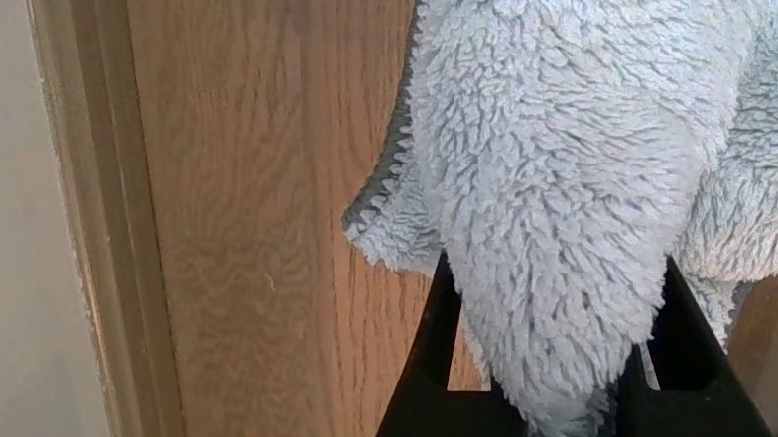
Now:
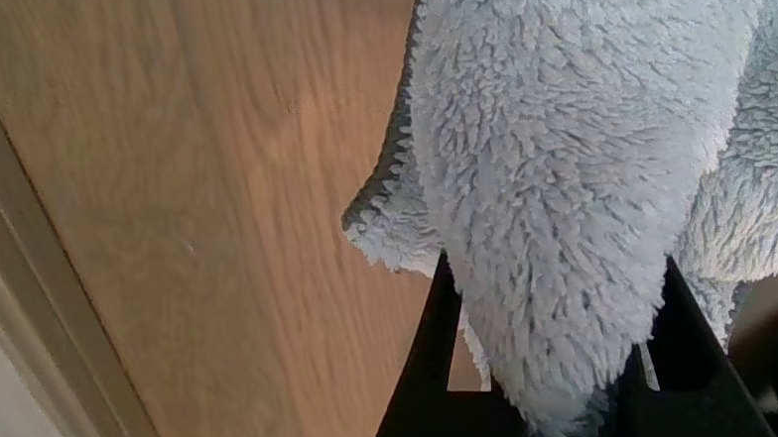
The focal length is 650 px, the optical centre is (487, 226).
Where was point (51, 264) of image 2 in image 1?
[151, 284]
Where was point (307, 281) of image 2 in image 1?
[369, 329]
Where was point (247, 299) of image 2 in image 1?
[311, 345]
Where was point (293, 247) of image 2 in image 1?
[362, 290]
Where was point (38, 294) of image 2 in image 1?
[136, 306]
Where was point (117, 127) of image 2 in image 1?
[235, 161]
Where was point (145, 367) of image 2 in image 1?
[202, 417]
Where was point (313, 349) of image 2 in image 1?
[363, 409]
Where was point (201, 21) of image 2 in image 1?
[322, 72]
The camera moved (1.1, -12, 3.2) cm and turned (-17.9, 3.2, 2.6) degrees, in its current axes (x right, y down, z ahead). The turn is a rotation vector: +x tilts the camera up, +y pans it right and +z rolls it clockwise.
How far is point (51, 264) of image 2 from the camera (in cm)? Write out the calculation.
In image 1: (151, 284)
Lens distortion: small
Without the rotation = (151, 284) rotated by (17.9, -3.2, -2.6) degrees = (95, 94)
Disparity in y = 94 − 264 = -170 px
Pixels from centre = 94 − 226 = -132 px
Depth = (focal length × move down − pixels from centre × move ahead) ÷ disparity = (650 × (-12) − (-132) × 3.2) ÷ (-170) = (-7800 − (-422.4)) ÷ (-170) = -7377.6 ÷ (-170) = 43.4 cm
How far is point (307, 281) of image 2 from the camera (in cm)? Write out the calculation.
In image 1: (369, 329)
Lens distortion: small
Without the rotation = (369, 329) rotated by (17.9, -3.2, -2.6) degrees = (331, 130)
Disparity in y = 130 − 281 = -151 px
Pixels from centre = 130 − 226 = -96 px
Depth = (focal length × move down − pixels from centre × move ahead) ÷ disparity = (650 × (-12) − (-96) × 3.2) ÷ (-151) = (-7800 − (-307.2)) ÷ (-151) = -7492.8 ÷ (-151) = 49.6 cm
